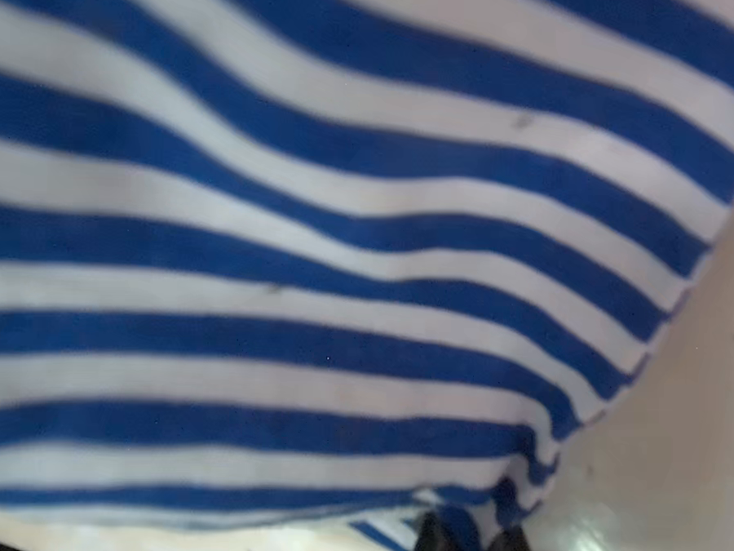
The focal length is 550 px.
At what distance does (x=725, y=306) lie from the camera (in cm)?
6.8

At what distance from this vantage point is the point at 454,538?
8.9cm

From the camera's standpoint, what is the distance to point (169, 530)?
12.7cm

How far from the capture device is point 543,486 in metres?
0.088

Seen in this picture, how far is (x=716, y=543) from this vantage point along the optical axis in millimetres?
85

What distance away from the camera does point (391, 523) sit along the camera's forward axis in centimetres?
10.2

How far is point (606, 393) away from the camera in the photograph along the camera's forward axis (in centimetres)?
7.7

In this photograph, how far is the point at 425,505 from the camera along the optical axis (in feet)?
0.299

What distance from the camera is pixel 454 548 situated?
0.284 feet
